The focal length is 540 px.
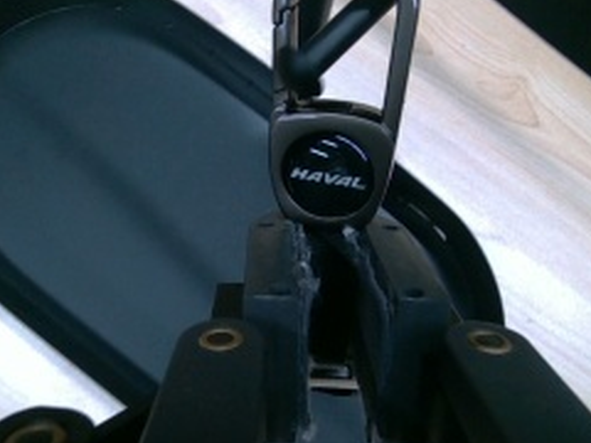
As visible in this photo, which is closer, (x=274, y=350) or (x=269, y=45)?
(x=274, y=350)

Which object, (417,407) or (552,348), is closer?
(417,407)

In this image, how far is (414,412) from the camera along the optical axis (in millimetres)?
80

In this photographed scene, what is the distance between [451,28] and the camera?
0.944ft

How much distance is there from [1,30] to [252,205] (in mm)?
152

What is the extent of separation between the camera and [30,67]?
26.4 cm

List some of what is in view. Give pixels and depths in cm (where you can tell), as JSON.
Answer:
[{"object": "carabiner clip", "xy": [345, 35]}, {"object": "dark metal keychain", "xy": [331, 178], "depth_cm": 9.3}]

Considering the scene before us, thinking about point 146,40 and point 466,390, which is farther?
point 146,40

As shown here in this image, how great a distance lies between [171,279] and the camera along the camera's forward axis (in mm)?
254

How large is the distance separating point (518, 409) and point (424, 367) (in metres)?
0.020

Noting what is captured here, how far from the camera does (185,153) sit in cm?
26.3

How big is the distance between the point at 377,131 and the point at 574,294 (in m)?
0.226

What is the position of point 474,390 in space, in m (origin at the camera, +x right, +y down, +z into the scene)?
(0.021, 0.020, 0.064)

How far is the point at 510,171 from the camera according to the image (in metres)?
0.278

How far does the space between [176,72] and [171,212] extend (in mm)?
71

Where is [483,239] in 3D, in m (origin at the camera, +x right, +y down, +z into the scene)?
(0.094, 0.009, 0.271)

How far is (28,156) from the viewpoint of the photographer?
258mm

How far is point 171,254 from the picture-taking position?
10.06 inches
